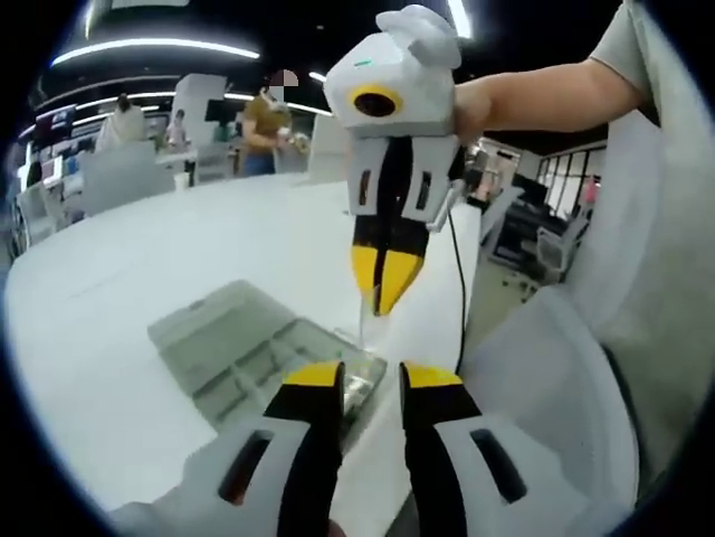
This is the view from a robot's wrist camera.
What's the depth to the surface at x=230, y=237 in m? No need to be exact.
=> 0.5 m
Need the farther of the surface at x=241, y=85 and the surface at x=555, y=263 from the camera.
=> the surface at x=241, y=85
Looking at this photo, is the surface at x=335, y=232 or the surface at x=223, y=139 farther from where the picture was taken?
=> the surface at x=223, y=139
